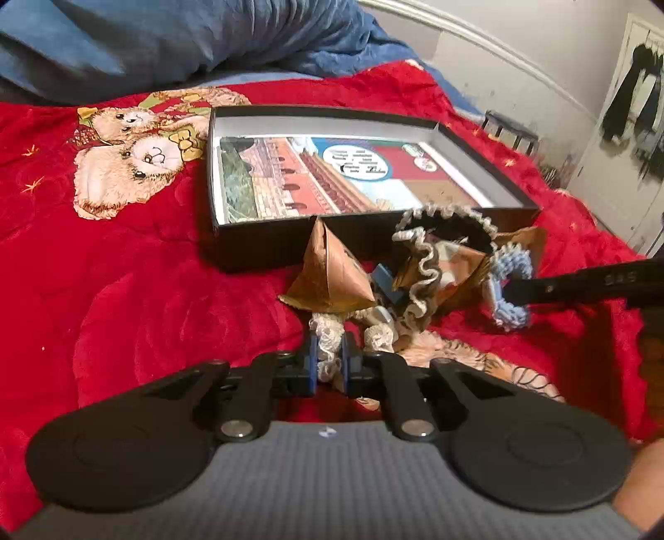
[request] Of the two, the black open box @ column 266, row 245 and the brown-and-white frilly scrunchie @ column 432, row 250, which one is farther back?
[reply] black open box
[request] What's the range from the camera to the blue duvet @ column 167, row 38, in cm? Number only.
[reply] 37.0
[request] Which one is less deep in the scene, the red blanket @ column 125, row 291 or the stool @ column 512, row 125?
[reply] red blanket
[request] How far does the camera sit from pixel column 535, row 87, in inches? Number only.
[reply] 55.2
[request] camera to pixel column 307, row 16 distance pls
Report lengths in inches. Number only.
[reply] 21.4
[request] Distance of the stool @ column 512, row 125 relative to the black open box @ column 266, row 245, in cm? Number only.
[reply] 151.8
